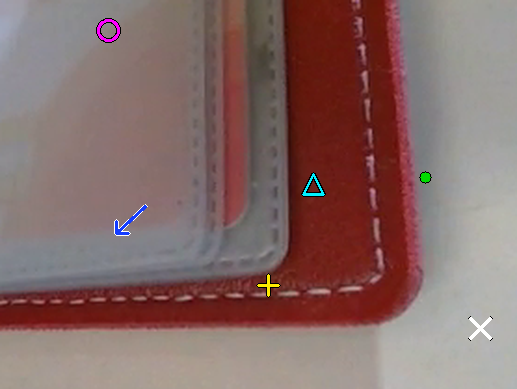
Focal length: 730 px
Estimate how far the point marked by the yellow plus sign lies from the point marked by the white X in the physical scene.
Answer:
Best guess: 2.0 cm.
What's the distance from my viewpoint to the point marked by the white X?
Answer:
Around 7.1 cm.
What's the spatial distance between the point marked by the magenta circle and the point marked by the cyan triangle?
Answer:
Just about 3.1 cm.
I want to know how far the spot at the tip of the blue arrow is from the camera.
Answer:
I'd say 7.8 cm.
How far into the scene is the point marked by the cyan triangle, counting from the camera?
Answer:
About 7.5 cm from the camera.
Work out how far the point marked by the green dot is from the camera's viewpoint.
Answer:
About 7.5 cm.
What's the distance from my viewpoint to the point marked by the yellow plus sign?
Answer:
Maybe 7.5 cm.
